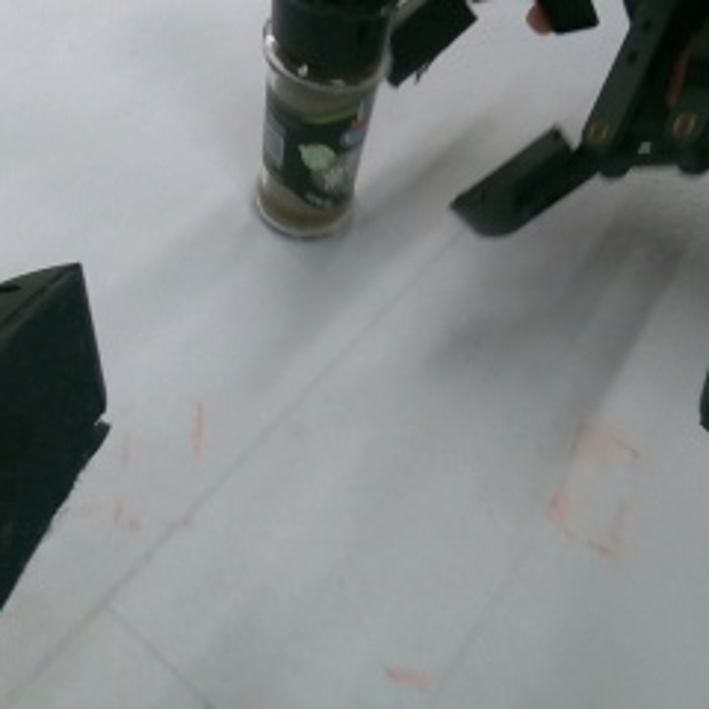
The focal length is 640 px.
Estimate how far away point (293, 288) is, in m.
0.25
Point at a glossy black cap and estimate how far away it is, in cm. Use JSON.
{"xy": [329, 33], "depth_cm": 18.8}
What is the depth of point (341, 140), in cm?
22.1
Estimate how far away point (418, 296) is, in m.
0.26
